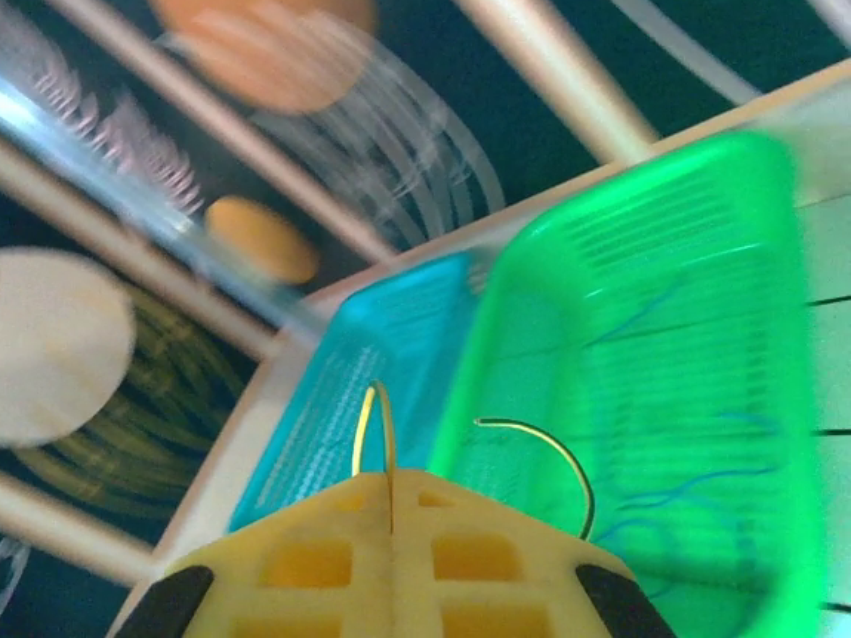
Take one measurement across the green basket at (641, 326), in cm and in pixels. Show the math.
Real size ≈ 24.9 cm
Edge pixels: (447, 409), (812, 381)
Size in the image = √((812 - 447)² + (409 - 381)²) = 366 px
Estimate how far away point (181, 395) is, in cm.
84.8
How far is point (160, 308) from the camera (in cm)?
85.8
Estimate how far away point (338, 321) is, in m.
0.79
